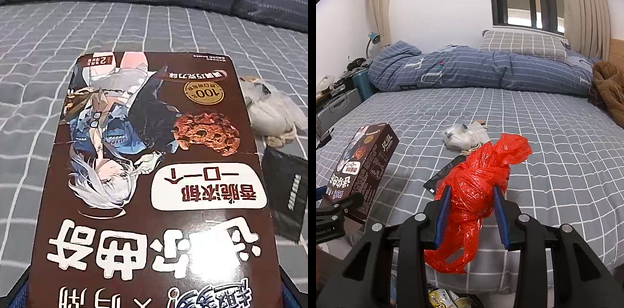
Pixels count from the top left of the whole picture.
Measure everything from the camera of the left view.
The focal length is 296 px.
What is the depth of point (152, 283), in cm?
9.2
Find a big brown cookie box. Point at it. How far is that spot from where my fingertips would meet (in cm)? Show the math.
Where the fingertips would meet: pixel (150, 269), depth ≈ 13.1 cm
Big brown cookie box: pixel (155, 204), depth ≈ 10.6 cm
Forward = object depth - fingertip depth = 10.6 - 13.1 = -2.5 cm
Right of the fingertips ≈ 0.1 cm
Down from the fingertips ≈ -3.1 cm
Straight-line distance = sqrt(forward^2 + right^2 + down^2) = sqrt((-2.5)^2 + 0.1^2 + (-3.1)^2) = 4.0 cm
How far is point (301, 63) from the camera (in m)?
0.524
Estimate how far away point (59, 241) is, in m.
0.099
